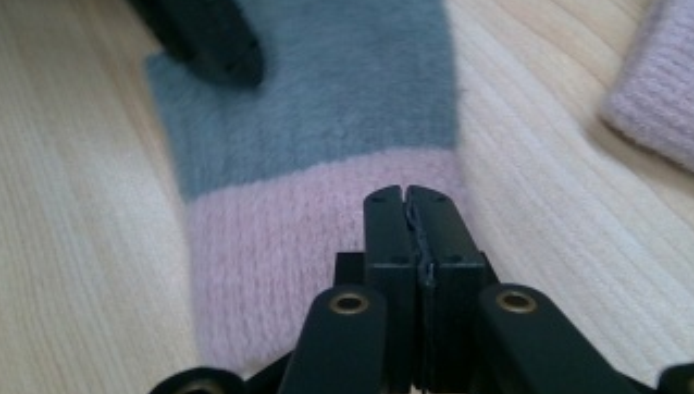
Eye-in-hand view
Input: What's the camera's distance to the spot at x=238, y=360?
Output: 13.2 centimetres.
Input: In this picture, how far from the camera is the spot at x=164, y=94?
Output: 16.9 centimetres.
Input: What's the depth of the spot at x=327, y=29 in this frame?
Output: 17.0 centimetres.
